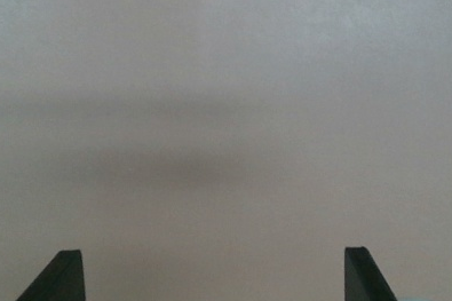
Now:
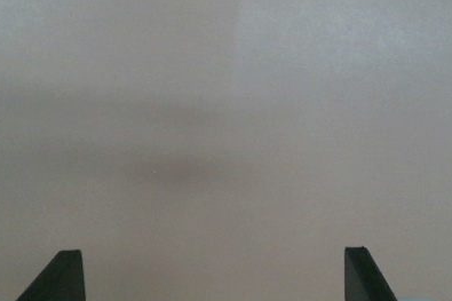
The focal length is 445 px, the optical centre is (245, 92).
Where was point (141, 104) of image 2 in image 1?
[110, 103]
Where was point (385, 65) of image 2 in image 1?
[353, 45]
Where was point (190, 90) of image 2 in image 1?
[158, 85]
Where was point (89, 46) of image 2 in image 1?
[54, 48]
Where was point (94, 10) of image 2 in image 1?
[55, 12]
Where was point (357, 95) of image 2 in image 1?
[327, 77]
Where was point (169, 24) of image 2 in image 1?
[132, 20]
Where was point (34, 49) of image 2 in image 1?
out of view
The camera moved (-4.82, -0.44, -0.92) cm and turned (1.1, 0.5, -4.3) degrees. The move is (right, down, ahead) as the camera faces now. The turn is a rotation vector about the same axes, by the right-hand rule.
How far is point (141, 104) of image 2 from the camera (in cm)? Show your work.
Same point in image 1: (110, 103)
Lens distortion: small
Without the rotation = (110, 103) rotated by (-1.1, -0.5, 4.3) degrees = (105, 101)
Disparity in x = 105 − 141 = -36 px
Pixels from centre = 105 − 245 = -140 px
Depth = (focal length × move right − pixels from centre × move ahead) / disparity = (445 × (-4.82) − (-140) × (-0.92)) / (-36) = (-2144.9 − 128.8) / (-36) = -2273.7 / (-36) = 63.2 cm
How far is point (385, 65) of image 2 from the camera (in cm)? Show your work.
Same point in image 1: (353, 45)
Lens distortion: small
Without the rotation = (353, 45) rotated by (-1.1, -0.5, 4.3) degrees = (352, 62)
Disparity in x = 352 − 385 = -33 px
Pixels from centre = 352 − 245 = 107 px
Depth = (focal length × move right − pixels from centre × move ahead) / disparity = (445 × (-4.82) − 107 × (-0.92)) / (-33) = (-2144.9 − (-98.44)) / (-33) = -2046.46 / (-33) = 62.0 cm
